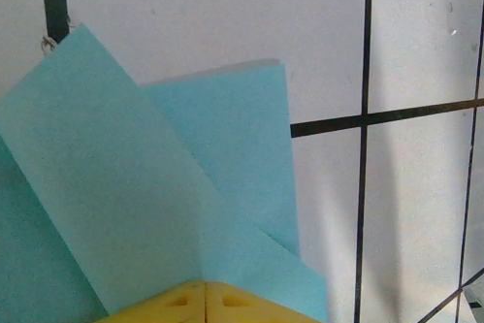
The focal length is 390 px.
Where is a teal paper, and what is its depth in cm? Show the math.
Location: (145, 226)
Edges: (88, 280), (203, 171)
Apparent size = √((203 − 88)² + (280 − 171)²) = 158 px
Physical size ≈ 3.3 cm
Distance = focal length × physical size / apparent size = 390 × 3.3 / 158 = 8.1 cm
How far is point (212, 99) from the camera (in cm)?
9.0
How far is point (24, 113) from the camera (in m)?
0.06
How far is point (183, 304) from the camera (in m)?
0.08
